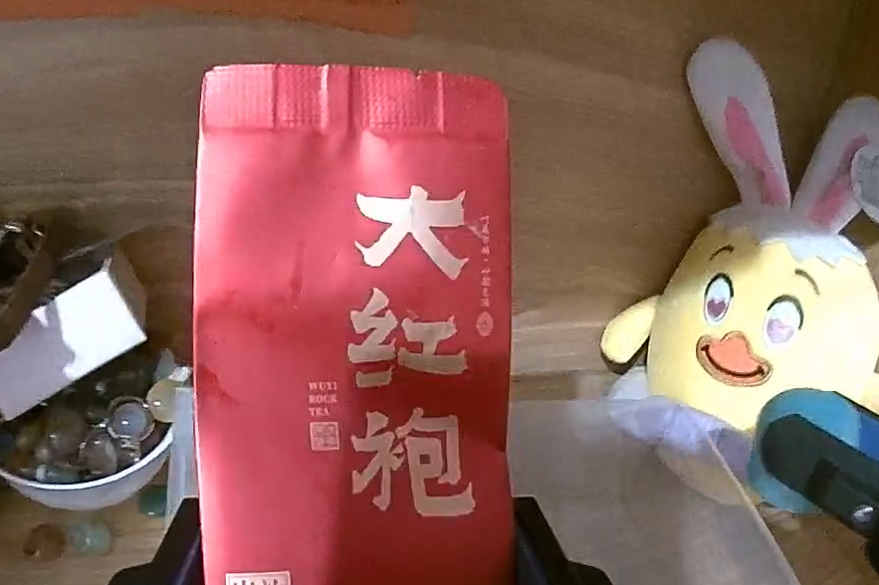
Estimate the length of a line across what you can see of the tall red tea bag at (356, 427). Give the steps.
Real size ≈ 5.2 cm
Edge pixels: (198, 430), (506, 426)
Apparent size = √((506 - 198)² + (430 - 426)²) = 308 px
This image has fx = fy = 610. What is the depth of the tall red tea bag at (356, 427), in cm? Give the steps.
Distance from the camera = focal length · real size / apparent size = 610 · 5.2 / 308 = 10.3 cm
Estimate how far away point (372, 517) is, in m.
0.097
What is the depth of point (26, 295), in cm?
20.1
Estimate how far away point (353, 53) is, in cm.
25.4
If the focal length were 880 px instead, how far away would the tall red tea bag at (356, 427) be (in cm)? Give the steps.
Distance from the camera = focal length · real size / apparent size = 880 · 5.2 / 308 = 14.9 cm
